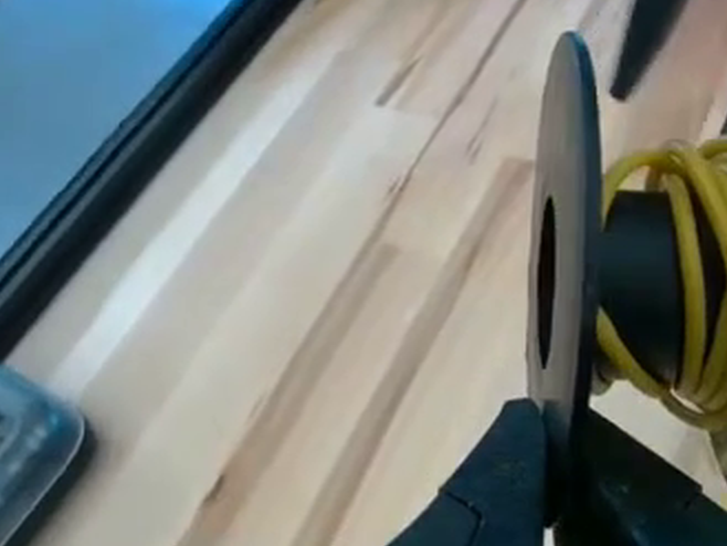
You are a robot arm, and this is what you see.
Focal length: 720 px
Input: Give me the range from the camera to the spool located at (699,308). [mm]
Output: 92 millimeters
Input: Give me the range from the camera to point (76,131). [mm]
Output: 1927 millimeters
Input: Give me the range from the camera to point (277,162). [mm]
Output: 407 millimeters
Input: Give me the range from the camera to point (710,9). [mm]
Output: 388 millimeters
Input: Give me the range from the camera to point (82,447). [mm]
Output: 328 millimeters
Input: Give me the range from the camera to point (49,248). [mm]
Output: 389 millimeters
